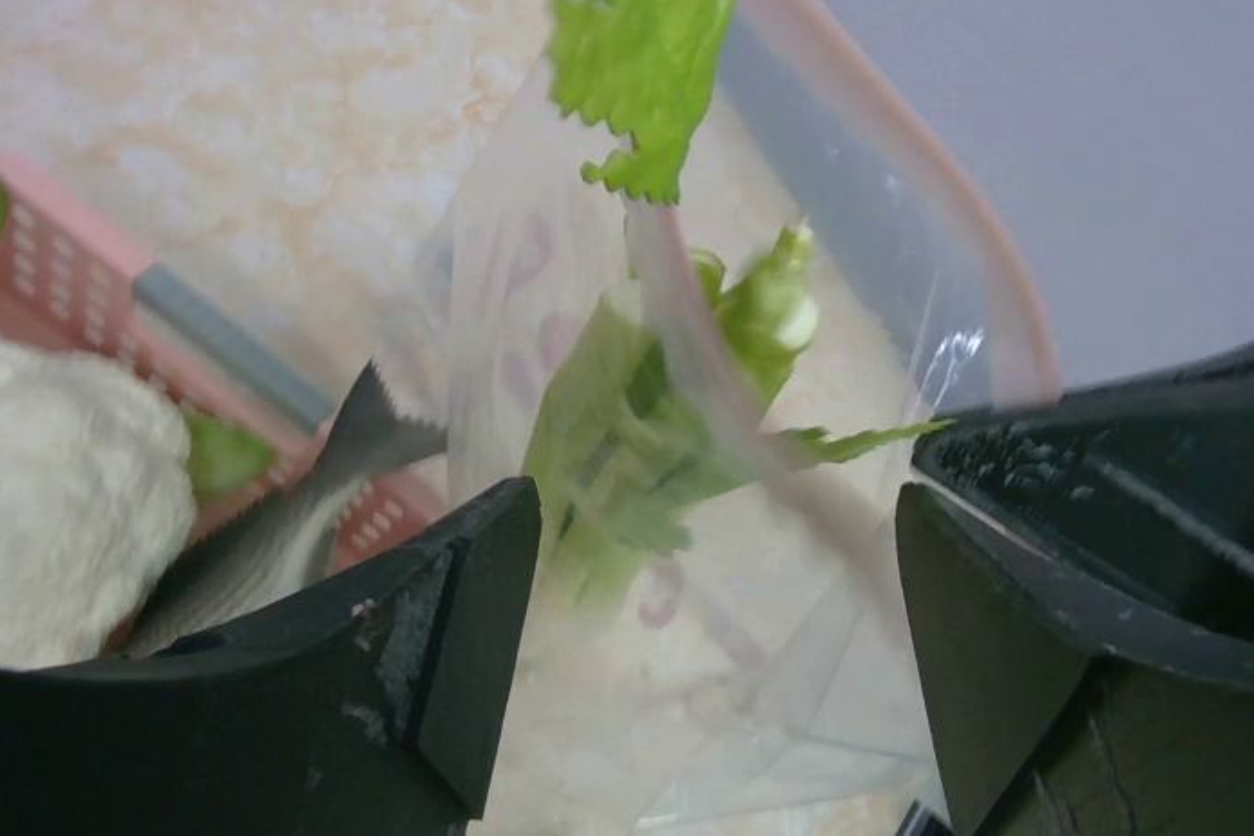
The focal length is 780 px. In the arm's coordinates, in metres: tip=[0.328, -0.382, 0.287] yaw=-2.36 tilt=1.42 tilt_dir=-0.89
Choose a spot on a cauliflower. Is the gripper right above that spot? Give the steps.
Cauliflower: at (62, 442)
Spot straight below the gripper: (364, 693)
Offset right in the picture ≈ -0.123 m
Offset up in the picture ≈ 0.050 m
Picture right, in the arm's axes = (cos(yaw), sin(yaw)) = (cos(-2.36), sin(-2.36)) = (-0.710, -0.704)
Picture up, in the arm's axes = (-sin(yaw), cos(yaw)) = (0.704, -0.710)
Move = offset right × picture right + offset up × picture up = -0.123 × (-0.710, -0.704) + 0.050 × (0.704, -0.710) = (0.123, 0.051) m
Target = tip + move = (0.328, -0.382) + (0.123, 0.051) = (0.451, -0.331) m
Length of the move = √(0.123² + 0.051²) = 0.133 m
Lined up (within 0.02 m)? 0.133 ≥ 0.02, so no
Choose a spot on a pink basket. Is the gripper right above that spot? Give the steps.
Pink basket: at (51, 294)
Spot straight below the gripper: (364, 693)
Offset right in the picture ≈ -0.153 m
Offset up in the picture ≈ 0.124 m
Picture right, in the arm's axes = (cos(yaw), sin(yaw)) = (cos(-2.36), sin(-2.36)) = (-0.710, -0.704)
Picture up, in the arm's axes = (-sin(yaw), cos(yaw)) = (0.704, -0.710)
Move = offset right × picture right + offset up × picture up = -0.153 × (-0.710, -0.704) + 0.124 × (0.704, -0.710) = (0.196, 0.020) m
Target = tip + move = (0.328, -0.382) + (0.196, 0.020) = (0.524, -0.362) m
Length of the move = √(0.196² + 0.020²) = 0.197 m
Lined up (within 0.02 m)? 0.197 ≥ 0.02, so no
